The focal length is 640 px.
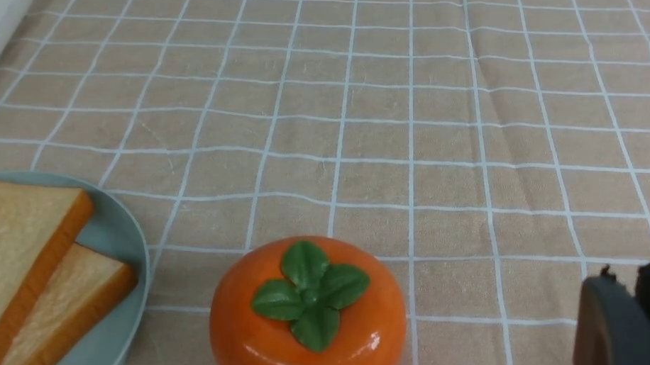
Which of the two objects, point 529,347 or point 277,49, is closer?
point 529,347

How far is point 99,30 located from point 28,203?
0.23m

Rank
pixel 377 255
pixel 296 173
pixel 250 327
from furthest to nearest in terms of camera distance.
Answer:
pixel 296 173 > pixel 377 255 > pixel 250 327

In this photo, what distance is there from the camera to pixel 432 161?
42.1cm

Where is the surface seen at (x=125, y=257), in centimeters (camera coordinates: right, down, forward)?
(-10.8, 4.1, 36.4)

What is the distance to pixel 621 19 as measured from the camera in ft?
1.75

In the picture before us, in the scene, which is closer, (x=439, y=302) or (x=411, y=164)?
(x=439, y=302)

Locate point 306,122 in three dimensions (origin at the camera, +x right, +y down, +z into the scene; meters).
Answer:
(-0.013, -0.042, 0.452)

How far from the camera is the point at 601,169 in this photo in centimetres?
41.0

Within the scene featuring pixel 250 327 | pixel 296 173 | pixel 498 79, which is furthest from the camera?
pixel 498 79

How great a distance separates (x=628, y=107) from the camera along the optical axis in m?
0.45

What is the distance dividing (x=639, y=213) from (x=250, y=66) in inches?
11.64

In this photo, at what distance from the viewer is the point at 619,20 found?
533mm

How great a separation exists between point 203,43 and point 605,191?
1.061 ft

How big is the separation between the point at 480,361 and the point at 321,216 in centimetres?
12.6

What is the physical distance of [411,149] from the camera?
43.0cm

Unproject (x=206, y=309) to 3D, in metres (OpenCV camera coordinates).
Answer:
(-0.062, 0.067, 0.349)

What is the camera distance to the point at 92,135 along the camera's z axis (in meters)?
0.45

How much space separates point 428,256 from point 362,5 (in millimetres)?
276

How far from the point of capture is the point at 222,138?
0.44m

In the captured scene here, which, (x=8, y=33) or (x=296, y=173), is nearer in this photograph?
(x=296, y=173)

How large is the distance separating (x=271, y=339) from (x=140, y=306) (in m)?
0.10

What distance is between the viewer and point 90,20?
1.808 feet
